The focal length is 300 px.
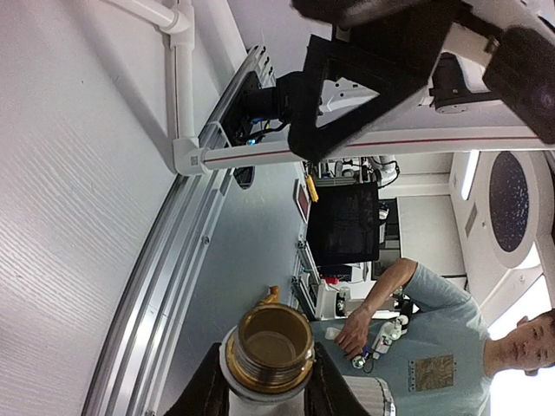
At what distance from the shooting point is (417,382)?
0.68 m

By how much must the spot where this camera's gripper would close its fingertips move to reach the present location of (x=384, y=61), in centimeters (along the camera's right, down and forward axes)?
(6.0, -12.6, 4.3)

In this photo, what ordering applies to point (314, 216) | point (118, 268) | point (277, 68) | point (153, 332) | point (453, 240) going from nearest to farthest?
point (118, 268) < point (153, 332) < point (277, 68) < point (314, 216) < point (453, 240)

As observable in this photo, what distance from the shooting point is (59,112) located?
0.20 m

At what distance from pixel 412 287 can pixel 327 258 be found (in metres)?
0.89

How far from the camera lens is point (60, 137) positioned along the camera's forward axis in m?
0.21

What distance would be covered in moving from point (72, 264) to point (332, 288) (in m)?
0.95

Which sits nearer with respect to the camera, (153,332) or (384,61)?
(384,61)

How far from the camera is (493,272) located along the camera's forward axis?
323.2 cm

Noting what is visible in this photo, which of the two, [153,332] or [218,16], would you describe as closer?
[153,332]

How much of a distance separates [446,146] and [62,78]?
36.4cm

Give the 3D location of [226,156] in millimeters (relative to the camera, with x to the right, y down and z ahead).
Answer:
(-49, -53, 331)

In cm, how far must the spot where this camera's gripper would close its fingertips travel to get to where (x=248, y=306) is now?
46.7

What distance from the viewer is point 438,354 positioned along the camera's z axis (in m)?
0.71

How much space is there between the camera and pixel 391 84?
12.9 cm

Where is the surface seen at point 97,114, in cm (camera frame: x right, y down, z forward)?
(-16.9, -8.6, 24.7)

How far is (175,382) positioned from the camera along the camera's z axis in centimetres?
31.7

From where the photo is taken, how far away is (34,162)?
184mm

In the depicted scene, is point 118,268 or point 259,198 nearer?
point 118,268

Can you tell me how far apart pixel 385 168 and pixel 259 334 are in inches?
82.37

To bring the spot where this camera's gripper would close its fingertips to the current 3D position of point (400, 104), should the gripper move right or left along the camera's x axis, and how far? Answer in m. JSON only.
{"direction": "right", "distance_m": 0.061}

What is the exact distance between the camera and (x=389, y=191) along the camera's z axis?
4960 mm

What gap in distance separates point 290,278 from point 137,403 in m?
0.58

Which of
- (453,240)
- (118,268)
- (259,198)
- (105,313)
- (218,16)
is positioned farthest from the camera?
(453,240)

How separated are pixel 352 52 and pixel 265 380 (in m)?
0.15

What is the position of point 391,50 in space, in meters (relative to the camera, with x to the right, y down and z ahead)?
(0.063, -0.079, 0.131)

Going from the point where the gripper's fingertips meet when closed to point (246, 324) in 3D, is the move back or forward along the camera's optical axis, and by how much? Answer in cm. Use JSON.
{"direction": "back", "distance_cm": 2.4}
